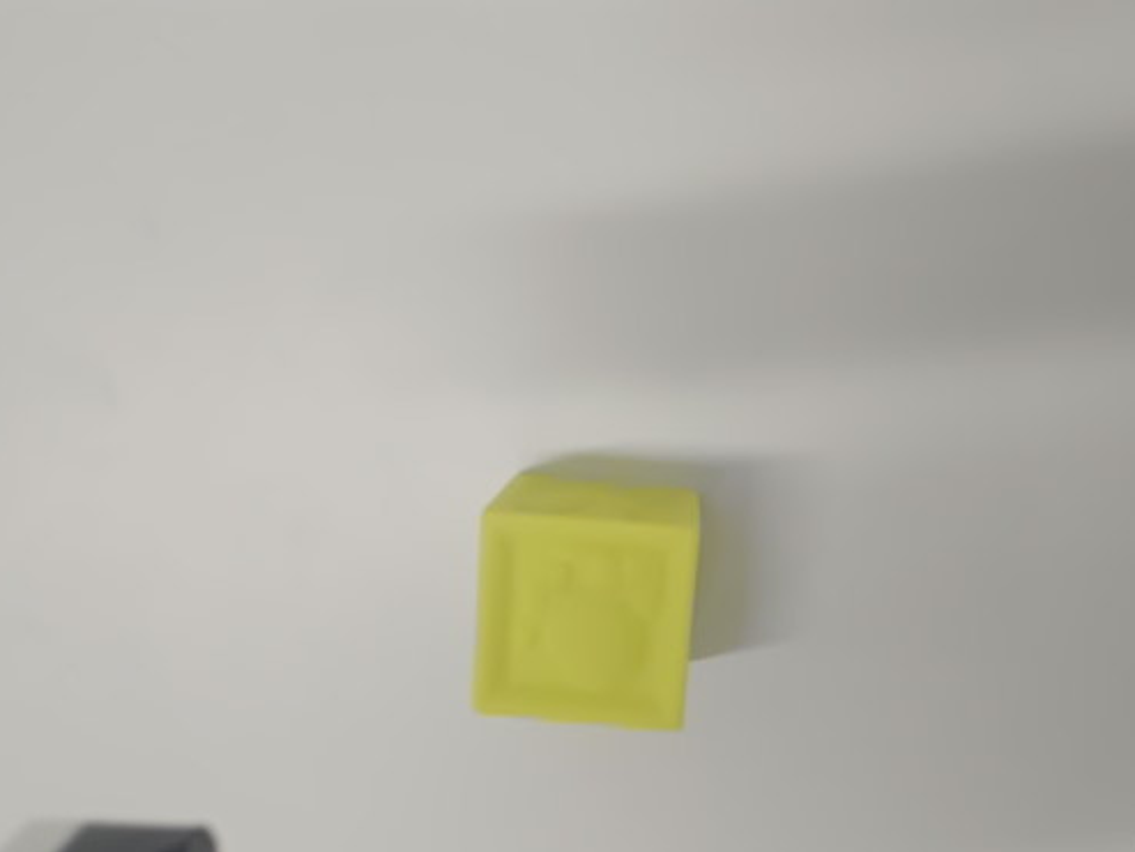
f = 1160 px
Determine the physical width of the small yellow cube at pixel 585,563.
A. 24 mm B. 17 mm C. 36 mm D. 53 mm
D
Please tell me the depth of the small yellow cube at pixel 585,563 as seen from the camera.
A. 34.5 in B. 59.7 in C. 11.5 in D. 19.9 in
C
